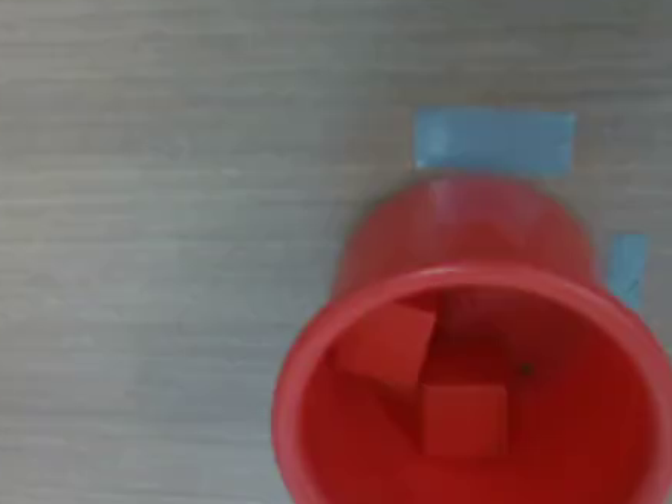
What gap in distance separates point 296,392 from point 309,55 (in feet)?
0.306

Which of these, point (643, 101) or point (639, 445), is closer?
point (639, 445)

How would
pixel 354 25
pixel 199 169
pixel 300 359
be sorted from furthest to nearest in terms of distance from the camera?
pixel 199 169 > pixel 354 25 > pixel 300 359

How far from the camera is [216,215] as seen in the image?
0.920 feet

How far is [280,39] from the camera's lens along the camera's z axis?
9.98 inches

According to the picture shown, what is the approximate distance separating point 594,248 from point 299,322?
0.093m

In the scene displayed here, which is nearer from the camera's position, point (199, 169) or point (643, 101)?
point (643, 101)

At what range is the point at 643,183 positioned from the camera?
262 mm

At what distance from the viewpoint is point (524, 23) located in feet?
0.804

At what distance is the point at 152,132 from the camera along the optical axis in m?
0.270

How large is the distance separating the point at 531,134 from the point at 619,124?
2.4 centimetres

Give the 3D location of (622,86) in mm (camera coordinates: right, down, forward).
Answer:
(77, -45, 250)

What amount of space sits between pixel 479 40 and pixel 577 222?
0.201ft

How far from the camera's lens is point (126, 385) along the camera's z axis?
1.026 feet

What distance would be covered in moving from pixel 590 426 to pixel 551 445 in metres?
0.015

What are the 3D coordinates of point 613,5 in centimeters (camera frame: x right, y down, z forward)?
(7.2, -6.4, 24.0)

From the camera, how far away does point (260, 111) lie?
0.865 feet

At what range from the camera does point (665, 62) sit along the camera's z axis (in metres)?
0.246

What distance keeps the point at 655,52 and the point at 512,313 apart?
0.085m

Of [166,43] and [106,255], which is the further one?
[106,255]

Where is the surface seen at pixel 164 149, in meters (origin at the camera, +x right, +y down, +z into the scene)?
(-0.050, -0.030, 0.272)

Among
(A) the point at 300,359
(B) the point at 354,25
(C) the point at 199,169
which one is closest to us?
(A) the point at 300,359

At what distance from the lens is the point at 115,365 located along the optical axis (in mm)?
309
